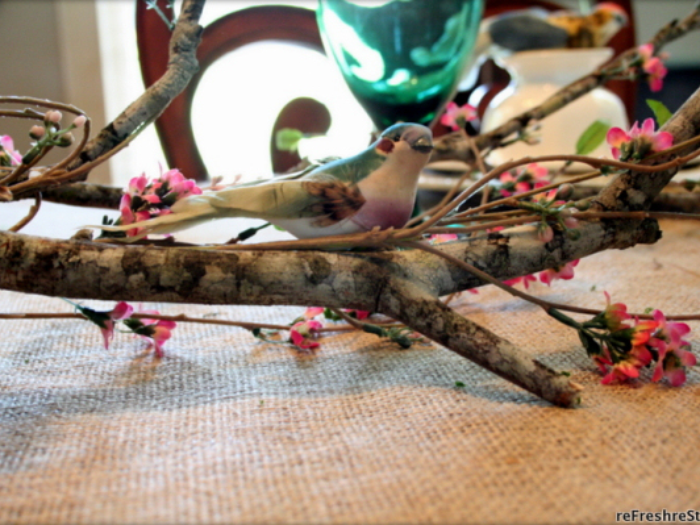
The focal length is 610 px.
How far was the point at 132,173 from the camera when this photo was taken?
4.81 ft

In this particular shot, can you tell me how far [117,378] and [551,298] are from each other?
1.13ft

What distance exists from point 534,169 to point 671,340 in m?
0.21

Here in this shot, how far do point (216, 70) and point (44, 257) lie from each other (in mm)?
722

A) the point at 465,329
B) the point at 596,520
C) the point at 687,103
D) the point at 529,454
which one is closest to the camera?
the point at 596,520

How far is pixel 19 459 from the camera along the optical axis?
0.26 meters

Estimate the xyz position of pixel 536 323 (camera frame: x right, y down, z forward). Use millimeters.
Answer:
(135, 44, 438)

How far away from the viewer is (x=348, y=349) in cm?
40

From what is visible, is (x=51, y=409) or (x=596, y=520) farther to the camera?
(x=51, y=409)

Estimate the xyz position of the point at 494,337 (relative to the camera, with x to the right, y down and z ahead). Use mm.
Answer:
(74, 39, 311)

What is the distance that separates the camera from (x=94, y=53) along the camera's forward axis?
1760 mm

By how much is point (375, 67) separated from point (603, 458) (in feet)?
1.36

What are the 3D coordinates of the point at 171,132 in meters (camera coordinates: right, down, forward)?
(-0.27, -0.20, 0.93)

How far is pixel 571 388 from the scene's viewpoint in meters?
0.29

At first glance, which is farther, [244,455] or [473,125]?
[473,125]

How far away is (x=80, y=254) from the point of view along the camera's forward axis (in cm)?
30

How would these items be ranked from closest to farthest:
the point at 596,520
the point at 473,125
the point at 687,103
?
the point at 596,520
the point at 687,103
the point at 473,125

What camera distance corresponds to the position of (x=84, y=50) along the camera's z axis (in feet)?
5.77

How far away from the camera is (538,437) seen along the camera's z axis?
27cm

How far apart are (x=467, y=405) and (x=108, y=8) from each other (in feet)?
6.11

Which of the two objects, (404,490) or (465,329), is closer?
(404,490)

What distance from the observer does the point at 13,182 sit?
1.15ft

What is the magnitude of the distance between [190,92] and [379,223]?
0.66 metres
